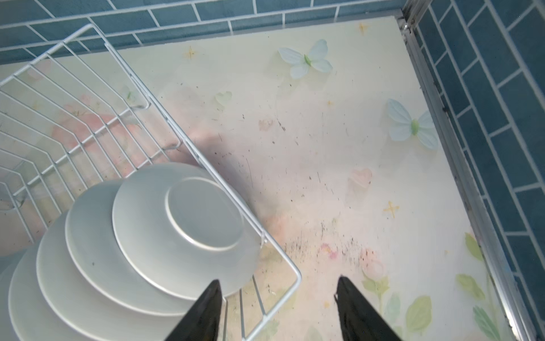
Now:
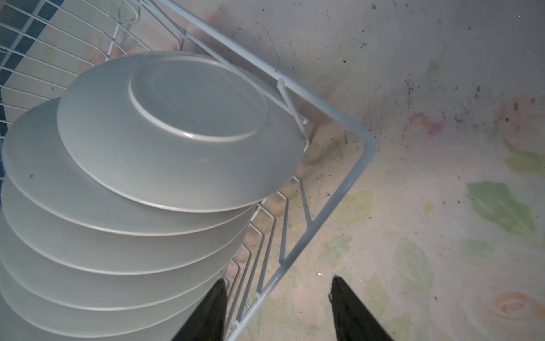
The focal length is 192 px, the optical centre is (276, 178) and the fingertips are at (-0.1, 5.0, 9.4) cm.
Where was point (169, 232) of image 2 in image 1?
[175, 312]
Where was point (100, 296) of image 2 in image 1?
out of view
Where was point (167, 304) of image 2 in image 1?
out of view
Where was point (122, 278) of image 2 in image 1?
out of view
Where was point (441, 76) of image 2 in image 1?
[337, 227]
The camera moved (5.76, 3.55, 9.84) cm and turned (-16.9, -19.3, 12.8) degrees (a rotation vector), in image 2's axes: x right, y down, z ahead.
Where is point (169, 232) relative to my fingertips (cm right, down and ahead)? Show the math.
In image 1: (175, 312)
Lens distortion: small
With the camera's turn undone = (175, 312) rotated by (16.9, 19.3, -12.8) degrees = (275, 242)
Shift in x = 275 - 169 = 106 px
Pixels from centre = 275 - 276 = -1 px
Depth = (focal length * move right - pixels from centre * move ahead) / shift = (192 * 5.76 - (-1) * 9.84) / 106 = (1105.92 - (-9.84)) / 106 = 1115.76 / 106 = 10.5 cm
Right of the camera ≈ -5.9 cm
Down from the camera ≈ 2.8 cm
Offset = (right, down, depth) - fingertips = (-5.9, 2.8, 10.5) - (-0.1, 5.0, 9.4) = (-5.8, -2.2, 1.1) cm
If I closed now, would that point be between the fingertips? no
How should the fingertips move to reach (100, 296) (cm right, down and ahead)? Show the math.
In image 1: out of view, so can't triangulate
Depth ≈ 11.1 cm
Right of the camera ≈ -10.3 cm
Down from the camera ≈ 6.4 cm
Offset = (right, down, depth) - fingertips = (-10.3, 6.4, 11.1) - (-0.1, 5.0, 9.4) = (-10.2, 1.4, 1.7) cm
If I closed now, would that point be between the fingertips? no
